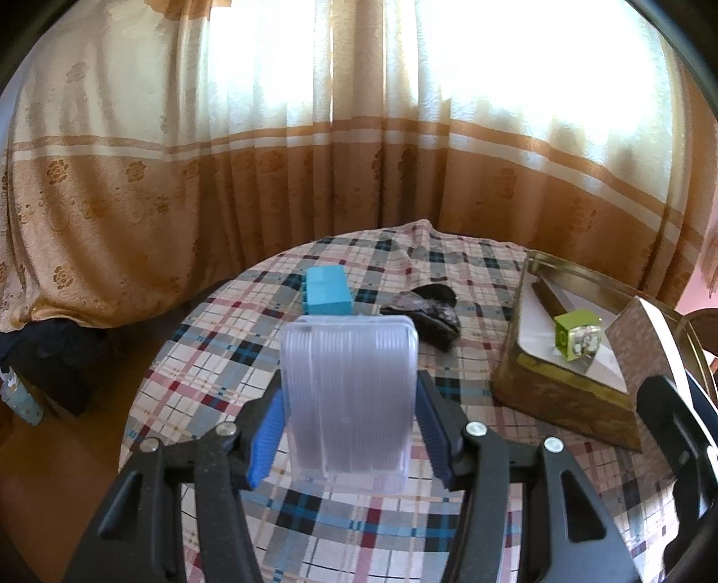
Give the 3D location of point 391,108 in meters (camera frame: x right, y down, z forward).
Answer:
(0.092, -0.457, 0.505)

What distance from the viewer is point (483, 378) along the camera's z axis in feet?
0.651

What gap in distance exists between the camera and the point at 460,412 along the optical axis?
84mm

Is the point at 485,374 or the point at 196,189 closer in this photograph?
the point at 485,374

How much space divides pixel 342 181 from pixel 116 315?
0.887m

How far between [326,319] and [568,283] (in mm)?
322

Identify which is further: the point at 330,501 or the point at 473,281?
the point at 473,281

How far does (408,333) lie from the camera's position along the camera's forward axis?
99 millimetres

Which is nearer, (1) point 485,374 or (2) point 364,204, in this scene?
(1) point 485,374

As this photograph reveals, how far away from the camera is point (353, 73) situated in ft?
1.503

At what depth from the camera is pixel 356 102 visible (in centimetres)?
49.8

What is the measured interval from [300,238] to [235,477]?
34.01 inches

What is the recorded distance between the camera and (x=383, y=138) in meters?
0.558

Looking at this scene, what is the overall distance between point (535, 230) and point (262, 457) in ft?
2.023

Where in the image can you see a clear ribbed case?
(348, 399)

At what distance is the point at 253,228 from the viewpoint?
3.310 ft

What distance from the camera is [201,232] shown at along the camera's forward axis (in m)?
1.043

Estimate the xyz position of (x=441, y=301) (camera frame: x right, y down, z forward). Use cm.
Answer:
(7.8, -0.5, 22.8)
